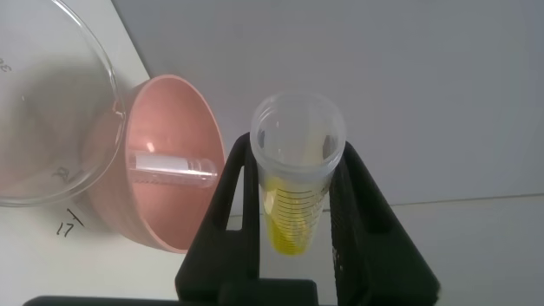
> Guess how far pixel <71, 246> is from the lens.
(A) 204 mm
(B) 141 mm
A
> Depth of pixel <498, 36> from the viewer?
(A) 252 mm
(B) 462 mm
A
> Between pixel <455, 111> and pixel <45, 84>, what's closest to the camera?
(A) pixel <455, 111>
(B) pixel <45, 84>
B
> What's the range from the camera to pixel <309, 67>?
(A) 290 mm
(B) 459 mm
A
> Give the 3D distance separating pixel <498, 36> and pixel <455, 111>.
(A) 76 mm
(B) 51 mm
A
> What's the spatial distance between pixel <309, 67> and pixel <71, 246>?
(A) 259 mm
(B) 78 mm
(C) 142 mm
A
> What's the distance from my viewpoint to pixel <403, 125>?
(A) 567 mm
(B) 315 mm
B
